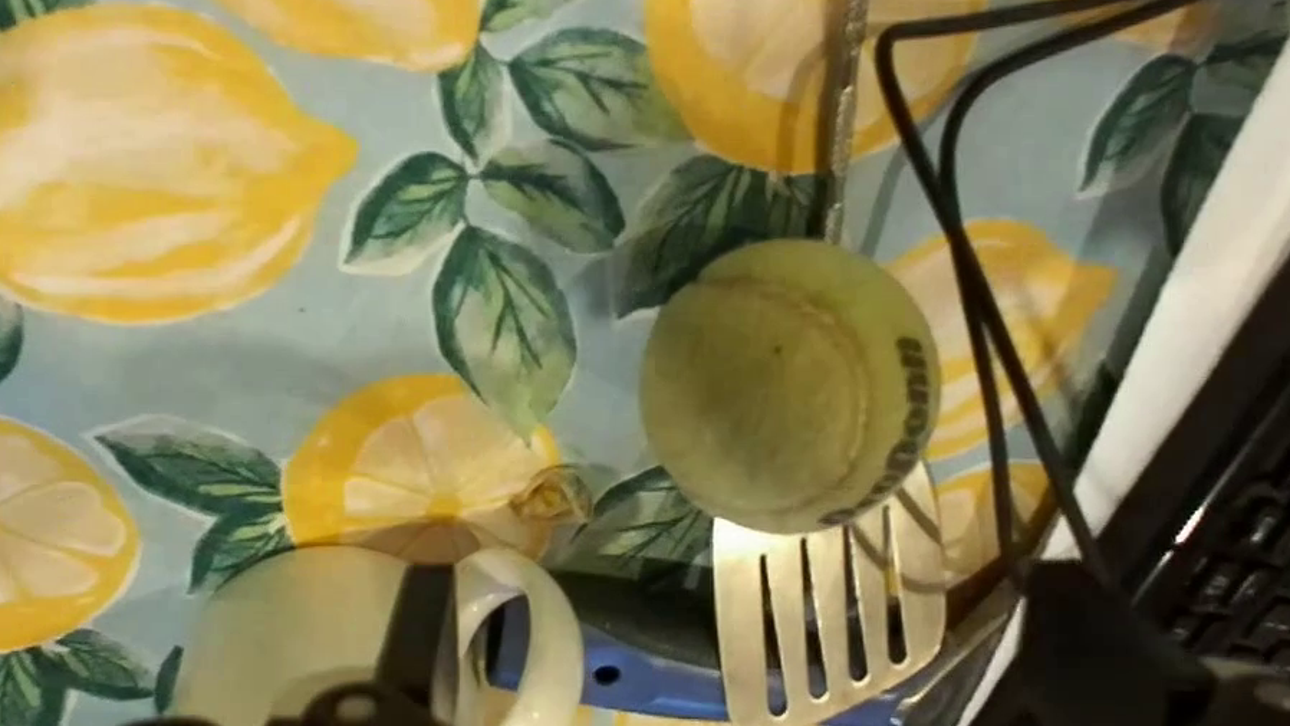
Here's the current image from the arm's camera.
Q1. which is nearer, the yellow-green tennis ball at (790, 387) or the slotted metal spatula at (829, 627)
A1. The yellow-green tennis ball

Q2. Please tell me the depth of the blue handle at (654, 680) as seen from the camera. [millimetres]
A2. 285 millimetres

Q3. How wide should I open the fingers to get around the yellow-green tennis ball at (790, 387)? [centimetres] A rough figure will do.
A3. 6 centimetres

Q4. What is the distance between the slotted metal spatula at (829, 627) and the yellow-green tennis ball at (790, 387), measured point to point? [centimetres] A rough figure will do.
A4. 11 centimetres

